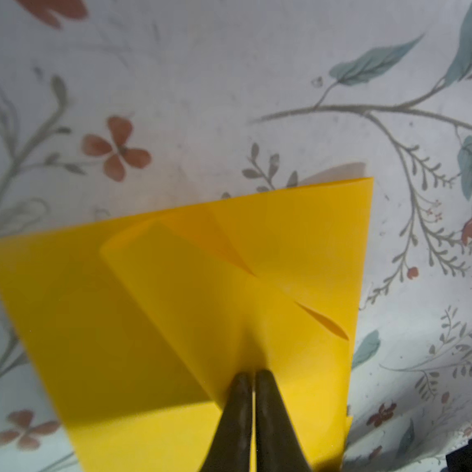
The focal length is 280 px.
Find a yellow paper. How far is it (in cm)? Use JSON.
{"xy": [157, 302], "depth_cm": 7.4}
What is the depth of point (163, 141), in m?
0.062
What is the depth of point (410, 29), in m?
0.072
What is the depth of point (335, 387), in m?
0.113
